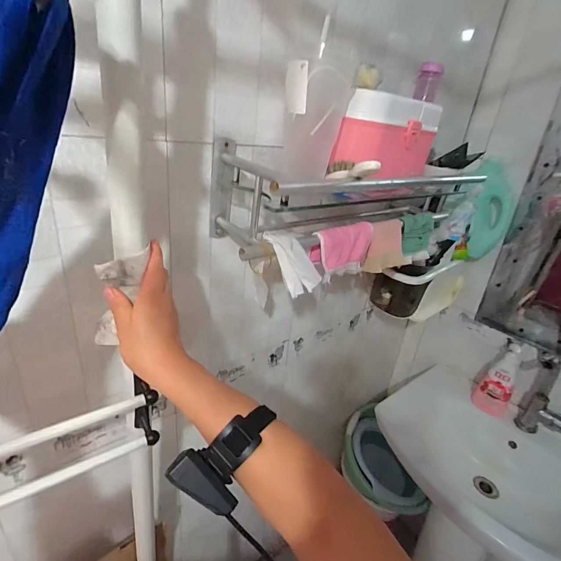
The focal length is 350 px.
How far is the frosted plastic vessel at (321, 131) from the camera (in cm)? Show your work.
Edge pixels: (328, 59), (292, 205)
Real size: about 23.2 cm
Size in the image = sqrt((328 - 292)^2 + (205 - 59)^2) = 150 px
Distance = focal length * real size / size in the image = 350 * 23.2 / 150 = 54.1 cm
